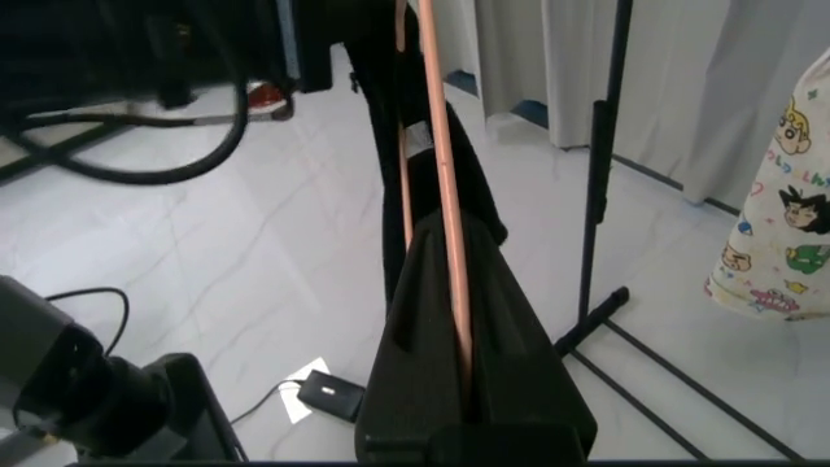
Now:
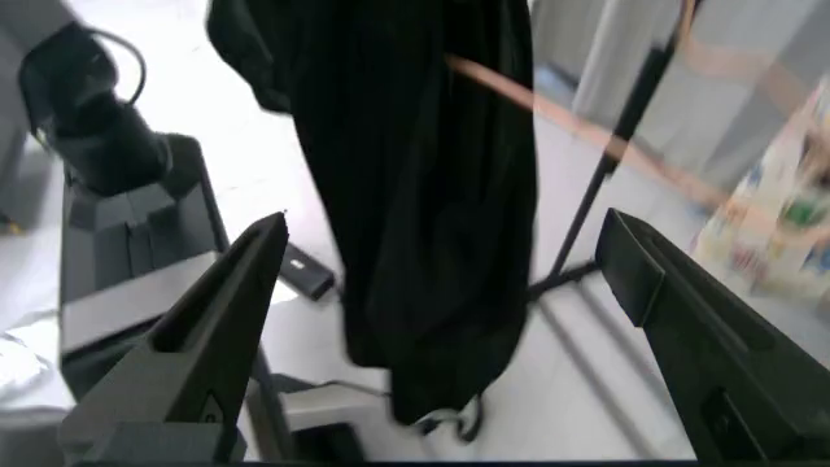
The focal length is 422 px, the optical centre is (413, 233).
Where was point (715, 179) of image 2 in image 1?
[704, 173]
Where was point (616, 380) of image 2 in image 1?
[686, 415]
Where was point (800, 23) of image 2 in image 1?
[726, 18]
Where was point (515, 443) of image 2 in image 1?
out of view
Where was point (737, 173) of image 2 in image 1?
[724, 160]
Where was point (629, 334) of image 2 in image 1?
[681, 358]
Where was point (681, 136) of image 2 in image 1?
[657, 141]
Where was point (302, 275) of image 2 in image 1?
[335, 401]
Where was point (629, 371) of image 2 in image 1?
[696, 401]
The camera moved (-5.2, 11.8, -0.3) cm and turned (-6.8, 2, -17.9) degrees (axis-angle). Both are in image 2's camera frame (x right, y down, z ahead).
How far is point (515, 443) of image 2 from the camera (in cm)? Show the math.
Match in image 1: out of view, so can't triangulate
Depth by eye ≈ 100.3 cm
